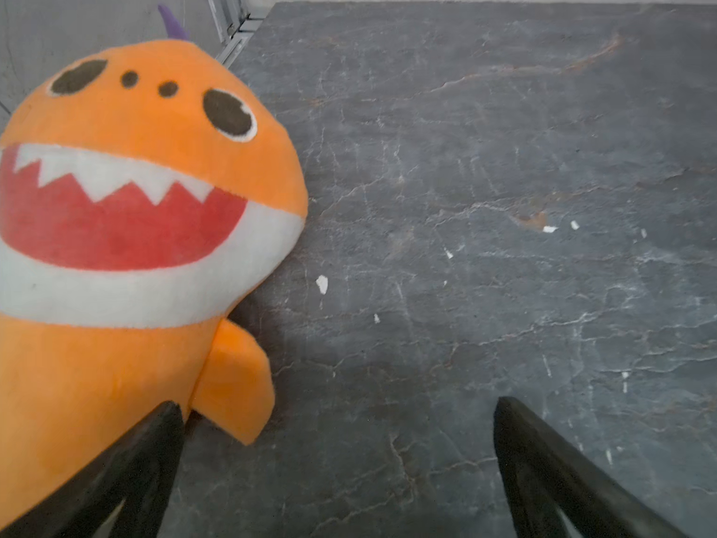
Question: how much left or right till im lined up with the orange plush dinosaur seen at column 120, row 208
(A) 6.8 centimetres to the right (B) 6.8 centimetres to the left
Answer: B

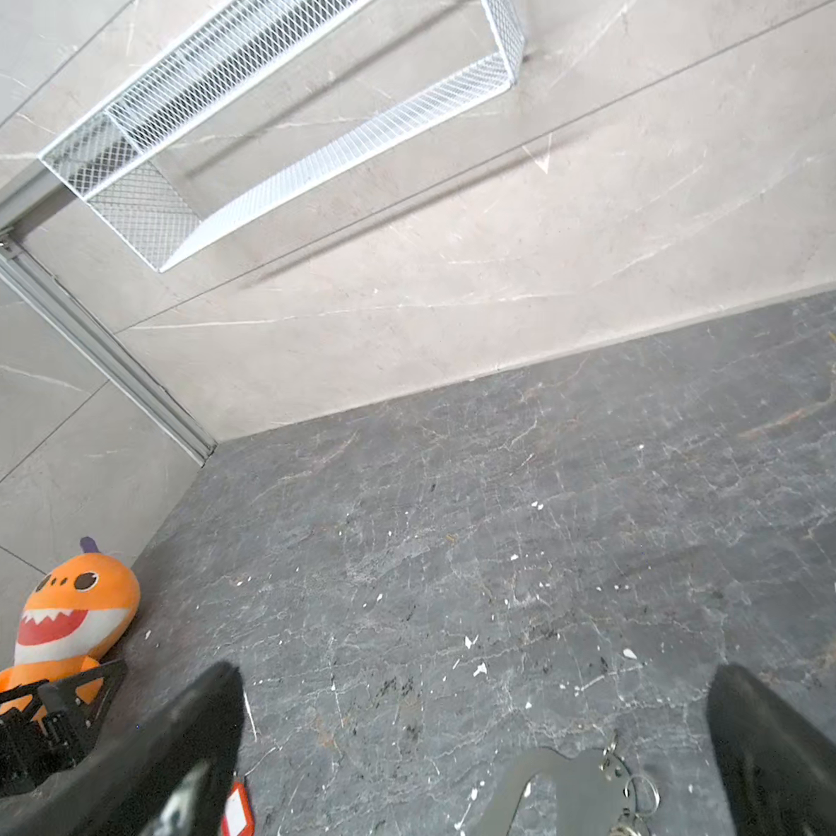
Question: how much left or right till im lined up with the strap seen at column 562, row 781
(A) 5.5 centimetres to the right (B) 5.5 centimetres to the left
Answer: A

